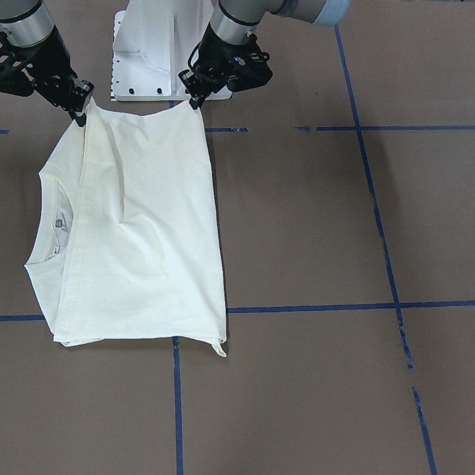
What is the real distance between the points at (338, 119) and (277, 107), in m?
0.134
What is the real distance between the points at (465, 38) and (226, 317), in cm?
93.1
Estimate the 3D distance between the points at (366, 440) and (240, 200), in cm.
47.8
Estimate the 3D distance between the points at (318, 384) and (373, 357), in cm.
11.0
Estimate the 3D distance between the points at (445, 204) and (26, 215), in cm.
82.6
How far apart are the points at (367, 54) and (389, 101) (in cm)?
14.7
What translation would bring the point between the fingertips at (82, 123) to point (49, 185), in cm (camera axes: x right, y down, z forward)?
-5.8, 11.7, -1.0
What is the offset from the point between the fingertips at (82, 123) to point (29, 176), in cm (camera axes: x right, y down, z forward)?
-11.5, 9.0, 4.8
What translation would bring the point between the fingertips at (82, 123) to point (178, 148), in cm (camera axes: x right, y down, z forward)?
17.4, 2.9, 7.8
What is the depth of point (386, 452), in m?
0.750
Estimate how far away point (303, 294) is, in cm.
85.8
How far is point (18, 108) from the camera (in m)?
1.009
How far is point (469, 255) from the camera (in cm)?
90.9
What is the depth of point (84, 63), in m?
1.067
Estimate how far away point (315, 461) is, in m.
0.747
